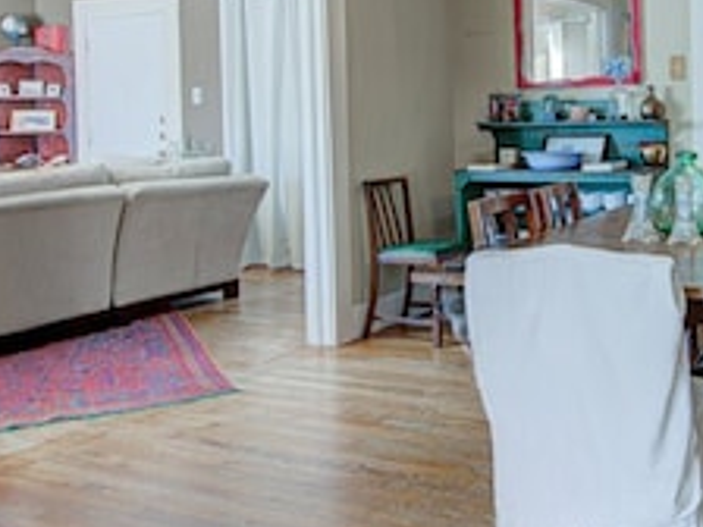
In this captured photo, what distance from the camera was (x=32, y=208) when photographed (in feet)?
14.9

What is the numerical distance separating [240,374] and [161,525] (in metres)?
1.57

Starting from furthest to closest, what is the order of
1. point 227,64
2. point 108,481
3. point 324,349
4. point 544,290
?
point 227,64
point 324,349
point 108,481
point 544,290

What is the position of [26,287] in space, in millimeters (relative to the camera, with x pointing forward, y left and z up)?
(4655, 1460, -92)

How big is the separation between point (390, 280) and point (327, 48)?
1.36m

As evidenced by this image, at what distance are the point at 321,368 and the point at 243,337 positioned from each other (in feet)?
2.73

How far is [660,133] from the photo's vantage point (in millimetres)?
4731

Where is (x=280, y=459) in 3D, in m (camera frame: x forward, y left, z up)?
(3.12, 0.20, -0.63)

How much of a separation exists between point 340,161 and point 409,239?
71cm

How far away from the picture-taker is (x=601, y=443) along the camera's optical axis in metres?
1.67

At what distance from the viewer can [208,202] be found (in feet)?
17.9

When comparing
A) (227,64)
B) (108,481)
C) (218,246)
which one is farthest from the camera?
(227,64)

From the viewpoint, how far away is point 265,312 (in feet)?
18.4

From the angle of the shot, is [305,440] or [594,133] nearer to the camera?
[305,440]

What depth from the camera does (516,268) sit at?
1.67 m

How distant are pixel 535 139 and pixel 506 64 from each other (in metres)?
0.51

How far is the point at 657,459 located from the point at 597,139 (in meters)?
3.53

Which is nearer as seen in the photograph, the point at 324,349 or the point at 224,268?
the point at 324,349

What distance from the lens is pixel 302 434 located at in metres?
3.36

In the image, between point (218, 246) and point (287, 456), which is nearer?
point (287, 456)

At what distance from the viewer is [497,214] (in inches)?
107

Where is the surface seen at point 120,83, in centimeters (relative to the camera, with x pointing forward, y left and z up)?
(810, 186, 153)

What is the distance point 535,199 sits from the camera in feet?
9.65
